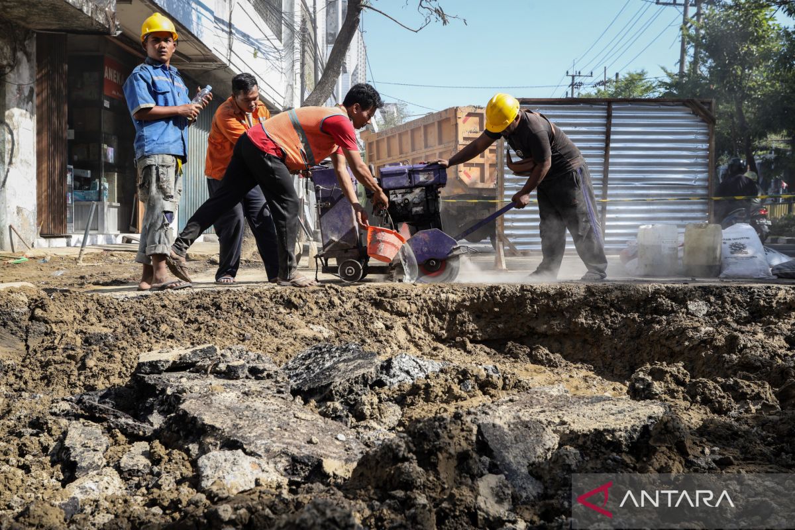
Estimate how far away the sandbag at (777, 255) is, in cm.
712.9
